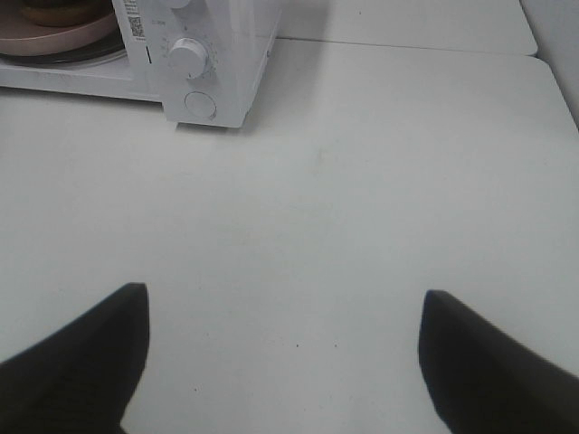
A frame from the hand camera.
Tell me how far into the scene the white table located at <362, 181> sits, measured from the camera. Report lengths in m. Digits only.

0.489

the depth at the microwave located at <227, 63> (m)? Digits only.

0.468

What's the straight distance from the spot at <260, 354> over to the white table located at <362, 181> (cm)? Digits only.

21.7

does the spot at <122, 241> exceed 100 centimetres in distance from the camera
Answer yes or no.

no

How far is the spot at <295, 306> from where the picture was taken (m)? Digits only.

0.390

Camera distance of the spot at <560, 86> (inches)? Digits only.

23.7

